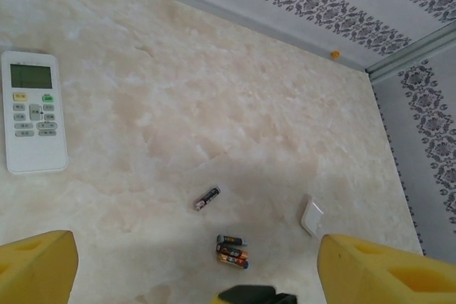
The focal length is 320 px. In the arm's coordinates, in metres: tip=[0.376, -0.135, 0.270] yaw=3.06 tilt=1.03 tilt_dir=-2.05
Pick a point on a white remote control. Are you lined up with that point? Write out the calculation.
White remote control: at (33, 111)
Going straight down, the gripper lands at: (47, 272)
Gap right in the image ≈ -0.046 m
Gap up in the image ≈ 0.147 m
Image right, in the arm's axes = (cos(yaw), sin(yaw)) = (cos(3.06), sin(3.06)) = (-0.997, 0.082)
Image up, in the arm's axes = (-sin(yaw), cos(yaw)) = (-0.082, -0.997)
Move = gap right * image right + gap up * image up = -0.046 * (-0.997, 0.082) + 0.147 * (-0.082, -0.997) = (0.034, -0.150) m
Goal = tip + move = (0.376, -0.135) + (0.034, -0.150) = (0.410, -0.285) m
Length of the move = sqrt(0.034^2 + (-0.150)^2) = 0.154 m
Lined up (within 0.02 m)? 0.154 >= 0.02, so no
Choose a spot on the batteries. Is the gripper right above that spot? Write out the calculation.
Batteries: at (206, 197)
Going straight down, the gripper lands at: (47, 272)
Gap right in the image ≈ 0.169 m
Gap up in the image ≈ 0.093 m
Image right, in the arm's axes = (cos(yaw), sin(yaw)) = (cos(3.06), sin(3.06)) = (-0.997, 0.082)
Image up, in the arm's axes = (-sin(yaw), cos(yaw)) = (-0.082, -0.997)
Move = gap right * image right + gap up * image up = 0.169 * (-0.997, 0.082) + 0.093 * (-0.082, -0.997) = (-0.176, -0.079) m
Goal = tip + move = (0.376, -0.135) + (-0.176, -0.079) = (0.200, -0.214) m
Length of the move = sqrt((-0.176)^2 + (-0.079)^2) = 0.193 m
Lined up (within 0.02 m)? 0.193 >= 0.02, so no
